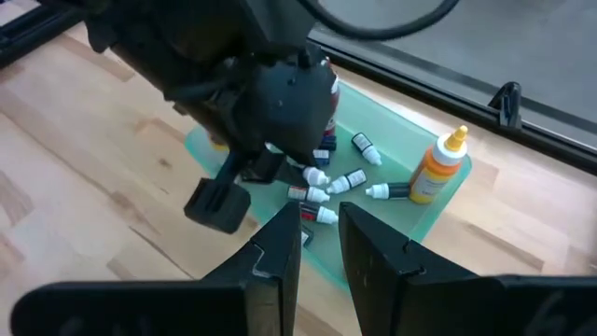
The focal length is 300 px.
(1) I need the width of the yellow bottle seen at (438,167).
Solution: approximately 3.5 cm
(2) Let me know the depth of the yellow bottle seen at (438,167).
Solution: approximately 29.4 cm
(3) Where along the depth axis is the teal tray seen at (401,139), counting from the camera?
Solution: approximately 40.6 cm
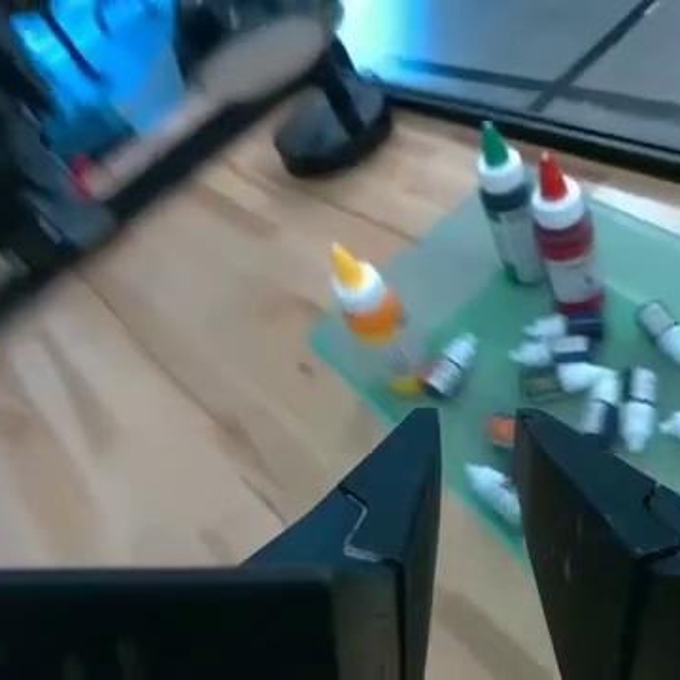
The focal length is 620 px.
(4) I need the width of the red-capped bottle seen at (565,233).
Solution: approximately 3.2 cm
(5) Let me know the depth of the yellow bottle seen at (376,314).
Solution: approximately 35.5 cm
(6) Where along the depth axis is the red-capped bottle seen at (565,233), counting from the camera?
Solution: approximately 34.7 cm
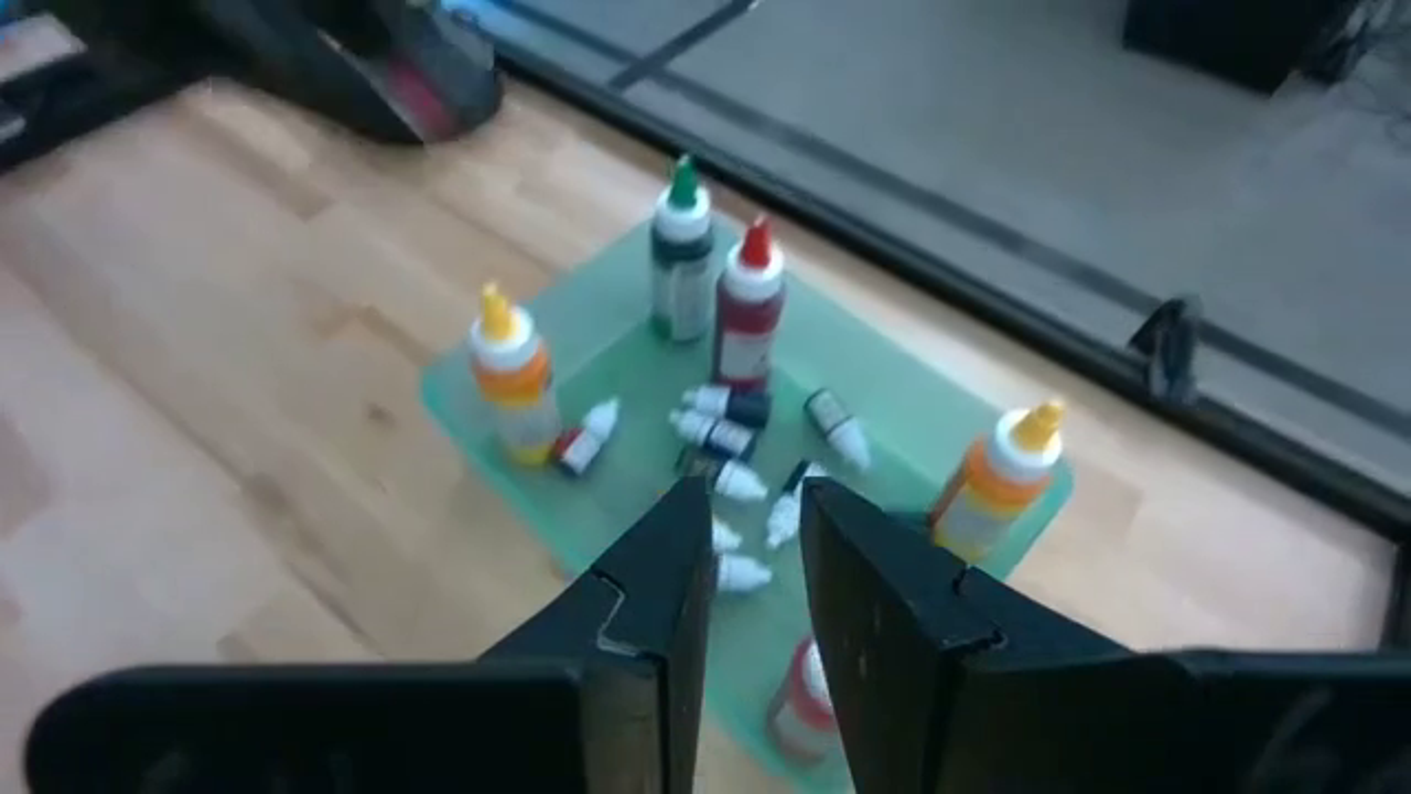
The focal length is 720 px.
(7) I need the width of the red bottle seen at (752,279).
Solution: approximately 3.3 cm
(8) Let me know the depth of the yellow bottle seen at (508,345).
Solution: approximately 31.4 cm
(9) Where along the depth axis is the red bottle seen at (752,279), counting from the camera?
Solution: approximately 34.1 cm
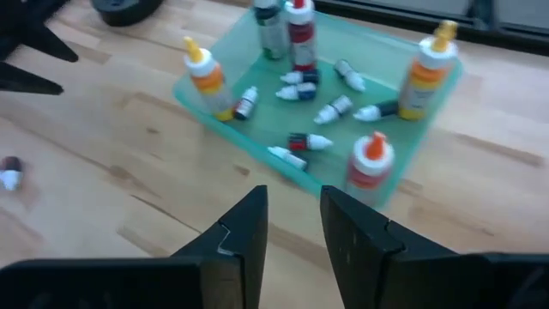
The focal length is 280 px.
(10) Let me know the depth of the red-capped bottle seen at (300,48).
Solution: approximately 33.0 cm
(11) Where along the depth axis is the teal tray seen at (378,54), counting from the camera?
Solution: approximately 37.3 cm
